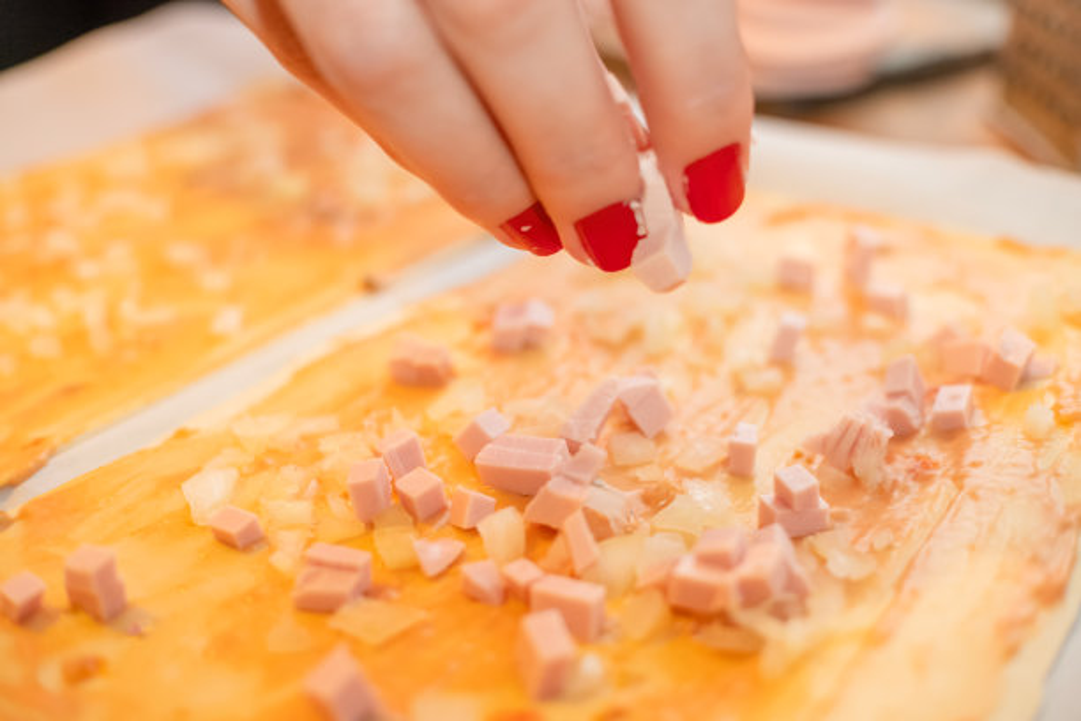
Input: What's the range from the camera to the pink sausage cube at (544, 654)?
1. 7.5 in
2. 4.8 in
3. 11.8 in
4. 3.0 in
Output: 1.
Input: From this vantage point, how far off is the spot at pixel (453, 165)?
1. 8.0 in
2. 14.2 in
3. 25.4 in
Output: 1.
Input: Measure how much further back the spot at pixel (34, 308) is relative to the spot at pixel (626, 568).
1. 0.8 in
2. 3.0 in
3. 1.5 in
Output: 2.
